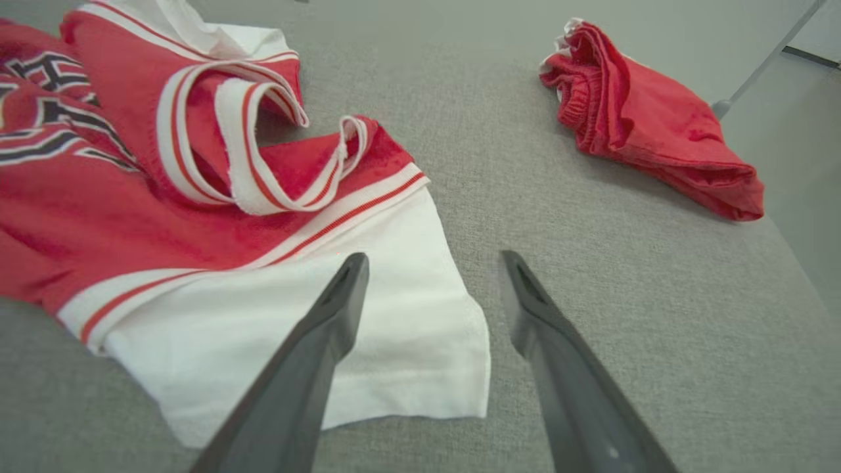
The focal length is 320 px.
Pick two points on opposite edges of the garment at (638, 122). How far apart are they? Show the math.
Real span ≈ 19.4 cm
Edges: (545, 59), (762, 205)
Apparent span = sqrt((762 - 545)^2 + (205 - 59)^2) = 262 px
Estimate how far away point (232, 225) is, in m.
0.15
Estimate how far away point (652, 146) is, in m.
0.20
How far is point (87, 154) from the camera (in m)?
0.14
